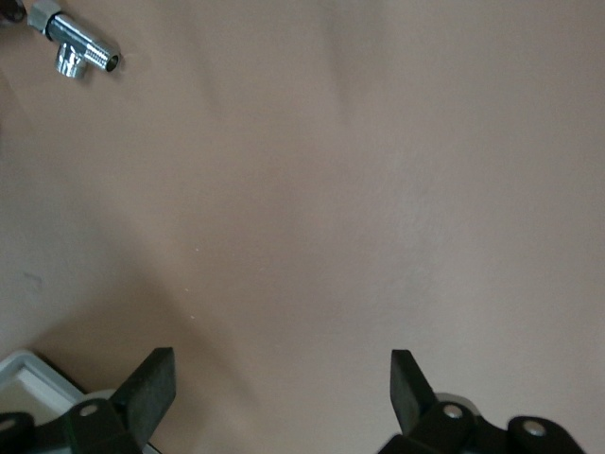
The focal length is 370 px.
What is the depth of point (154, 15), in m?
0.268
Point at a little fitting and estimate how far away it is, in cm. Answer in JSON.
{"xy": [80, 52], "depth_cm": 26.9}
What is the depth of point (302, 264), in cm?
34.7
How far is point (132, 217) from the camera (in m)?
0.348
